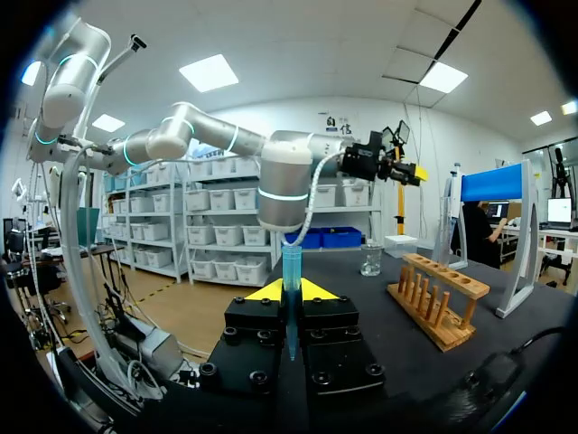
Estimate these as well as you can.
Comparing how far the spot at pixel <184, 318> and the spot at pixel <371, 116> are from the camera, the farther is the spot at pixel <371, 116>.
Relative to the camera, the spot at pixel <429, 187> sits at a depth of 2.35 metres.
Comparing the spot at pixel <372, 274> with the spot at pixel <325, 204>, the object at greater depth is the spot at pixel <325, 204>.
